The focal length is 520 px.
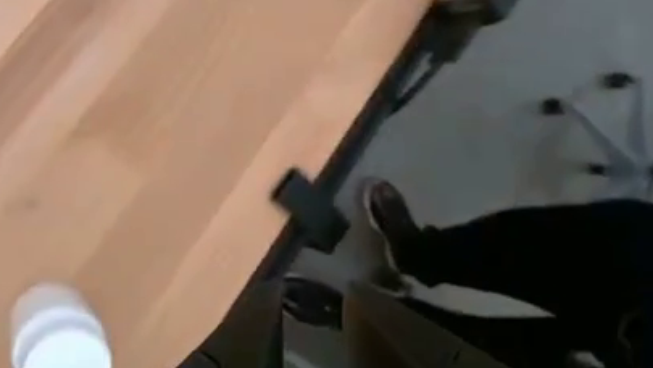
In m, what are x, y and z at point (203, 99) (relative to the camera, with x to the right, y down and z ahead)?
(-0.072, -0.049, 0.299)

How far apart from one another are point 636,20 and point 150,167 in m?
2.242

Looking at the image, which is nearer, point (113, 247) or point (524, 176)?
point (113, 247)

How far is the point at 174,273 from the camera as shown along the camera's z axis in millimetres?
296

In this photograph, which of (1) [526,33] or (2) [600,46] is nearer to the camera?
(1) [526,33]

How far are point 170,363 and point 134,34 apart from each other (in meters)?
0.189

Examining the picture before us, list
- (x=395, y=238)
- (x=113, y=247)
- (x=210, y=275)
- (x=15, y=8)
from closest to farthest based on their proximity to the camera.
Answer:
(x=15, y=8)
(x=113, y=247)
(x=210, y=275)
(x=395, y=238)

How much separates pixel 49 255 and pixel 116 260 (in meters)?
0.036

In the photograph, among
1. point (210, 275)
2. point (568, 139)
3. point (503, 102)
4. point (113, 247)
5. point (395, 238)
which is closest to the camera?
point (113, 247)

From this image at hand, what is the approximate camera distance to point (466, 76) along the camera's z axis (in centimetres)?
161.8

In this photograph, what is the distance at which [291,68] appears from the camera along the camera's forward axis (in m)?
0.332

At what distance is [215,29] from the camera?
0.301 m

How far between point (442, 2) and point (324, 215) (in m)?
0.172

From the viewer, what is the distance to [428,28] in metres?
0.388

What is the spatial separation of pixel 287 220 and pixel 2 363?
0.593 feet

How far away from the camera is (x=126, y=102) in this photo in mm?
274

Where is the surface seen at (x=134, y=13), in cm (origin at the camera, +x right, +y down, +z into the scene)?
(-10.3, -9.2, 27.3)

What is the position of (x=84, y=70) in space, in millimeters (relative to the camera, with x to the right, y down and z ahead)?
(-126, -59, 260)

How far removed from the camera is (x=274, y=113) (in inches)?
12.88

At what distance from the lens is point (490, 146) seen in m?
1.705

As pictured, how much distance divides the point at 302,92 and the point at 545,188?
1711 mm

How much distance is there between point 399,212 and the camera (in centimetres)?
148.2

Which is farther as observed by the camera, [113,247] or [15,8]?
[113,247]
